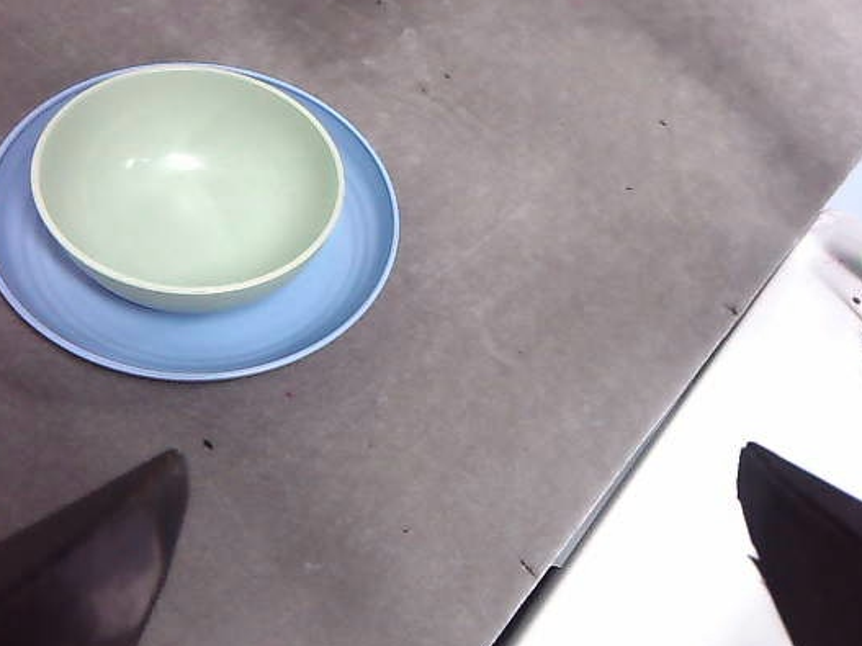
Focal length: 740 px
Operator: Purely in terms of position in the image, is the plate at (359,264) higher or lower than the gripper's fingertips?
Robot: The plate at (359,264) is higher in the image.
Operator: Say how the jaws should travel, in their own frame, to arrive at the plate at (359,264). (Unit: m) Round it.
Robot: It's 0.06 m to the left, 0.06 m down and 0.28 m forward in the gripper's frame.
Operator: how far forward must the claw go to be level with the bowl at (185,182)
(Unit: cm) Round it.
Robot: Close to 30 cm.
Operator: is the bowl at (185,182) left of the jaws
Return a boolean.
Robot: True
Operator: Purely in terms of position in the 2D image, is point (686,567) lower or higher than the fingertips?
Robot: In the 2D image, point (686,567) appears lower than the fingertips.
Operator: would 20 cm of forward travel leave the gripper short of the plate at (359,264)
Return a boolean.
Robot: True
